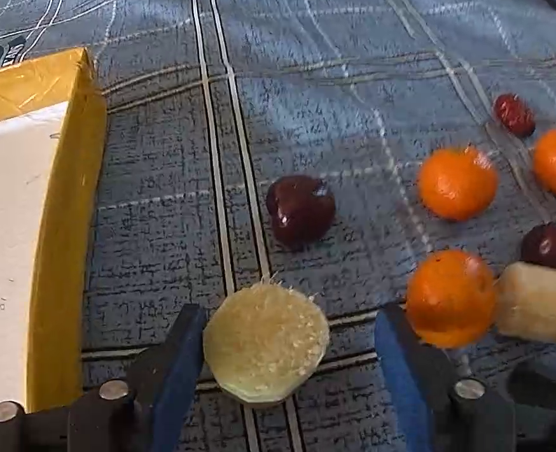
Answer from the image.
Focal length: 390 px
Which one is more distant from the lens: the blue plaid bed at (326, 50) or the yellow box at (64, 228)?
the blue plaid bed

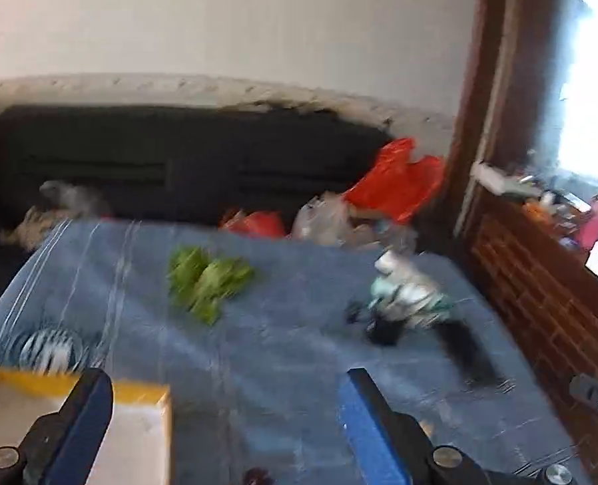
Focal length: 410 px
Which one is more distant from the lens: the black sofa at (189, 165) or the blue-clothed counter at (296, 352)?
the black sofa

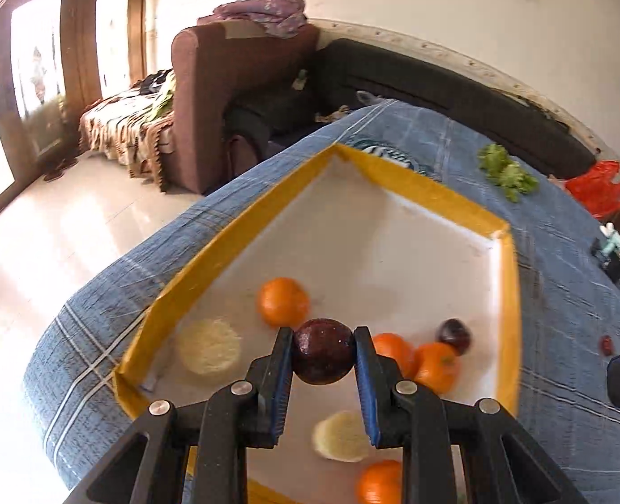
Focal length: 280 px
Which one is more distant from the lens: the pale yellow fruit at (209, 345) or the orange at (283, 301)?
the orange

